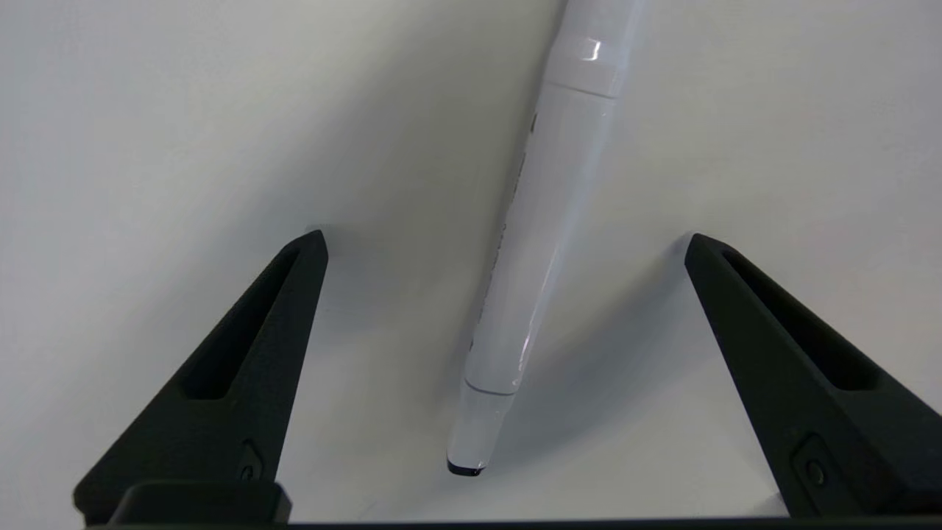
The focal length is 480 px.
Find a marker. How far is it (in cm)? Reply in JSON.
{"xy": [533, 243], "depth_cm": 11.6}
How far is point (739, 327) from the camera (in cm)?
9.6
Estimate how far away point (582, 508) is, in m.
0.176
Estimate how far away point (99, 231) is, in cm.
12.6
